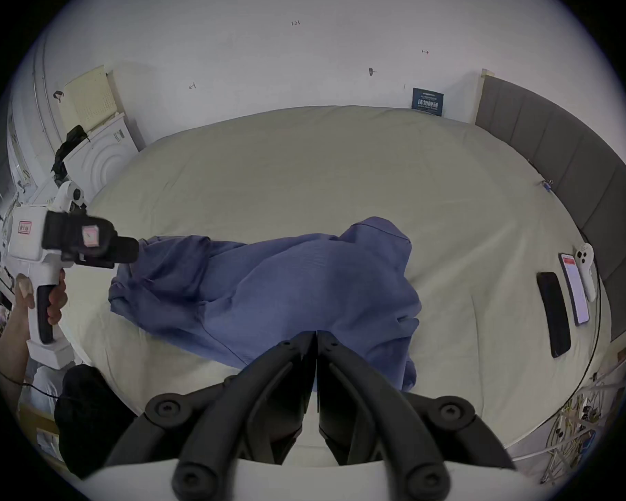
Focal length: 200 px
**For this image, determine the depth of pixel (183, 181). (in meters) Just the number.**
0.413

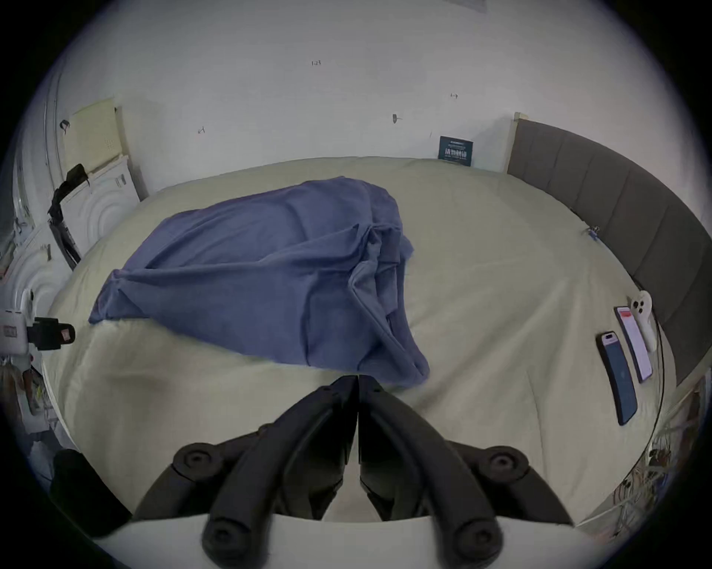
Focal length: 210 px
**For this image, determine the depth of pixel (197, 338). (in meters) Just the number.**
0.204

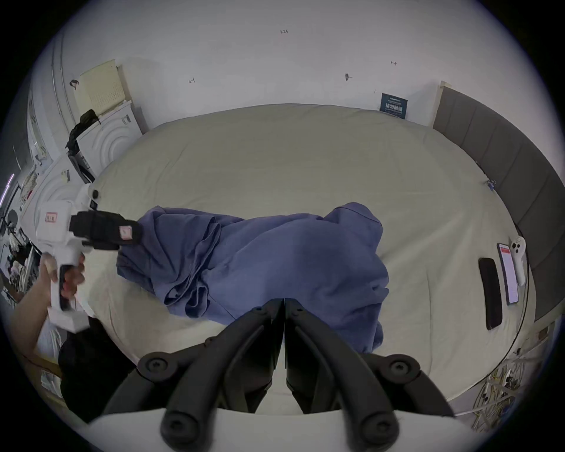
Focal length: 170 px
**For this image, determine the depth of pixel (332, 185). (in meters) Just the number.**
0.303

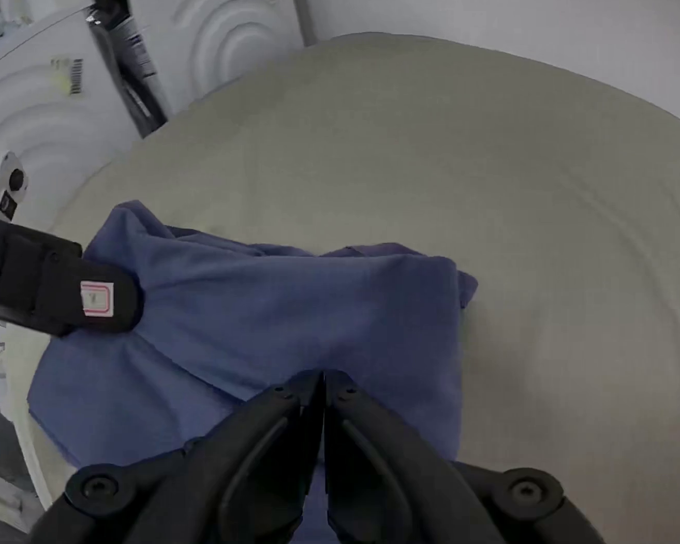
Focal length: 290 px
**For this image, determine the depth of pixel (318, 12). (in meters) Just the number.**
0.776

